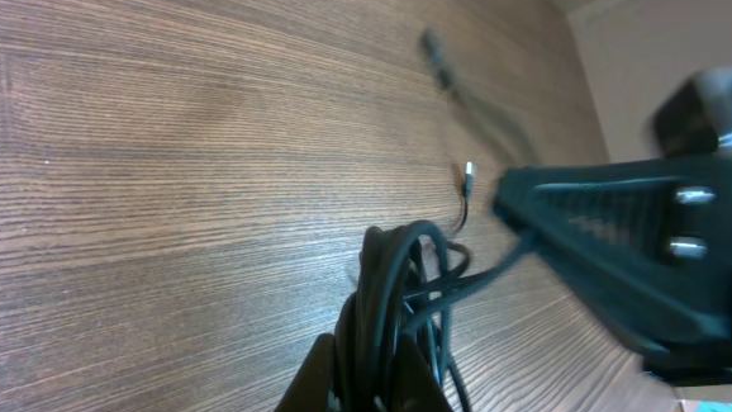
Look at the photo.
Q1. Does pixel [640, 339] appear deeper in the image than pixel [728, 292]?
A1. Yes

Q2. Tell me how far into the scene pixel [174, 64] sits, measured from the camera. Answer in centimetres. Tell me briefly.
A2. The estimated depth of pixel [174, 64] from the camera is 24 cm.

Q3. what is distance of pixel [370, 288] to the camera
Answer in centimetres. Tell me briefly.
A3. Along the camera's viewing axis, pixel [370, 288] is 10 cm out.

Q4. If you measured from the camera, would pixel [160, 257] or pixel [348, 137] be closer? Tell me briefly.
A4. Of pixel [160, 257] and pixel [348, 137], the shallower in depth is pixel [160, 257].

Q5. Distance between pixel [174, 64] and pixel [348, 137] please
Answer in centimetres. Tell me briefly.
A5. The vector from pixel [174, 64] to pixel [348, 137] has a length of 13 cm.

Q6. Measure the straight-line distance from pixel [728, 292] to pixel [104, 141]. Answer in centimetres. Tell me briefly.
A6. Straight-line distance, pixel [728, 292] to pixel [104, 141]: 27 cm.

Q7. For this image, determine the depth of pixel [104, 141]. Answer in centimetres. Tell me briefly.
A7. The distance between the lens and pixel [104, 141] is 21 cm.

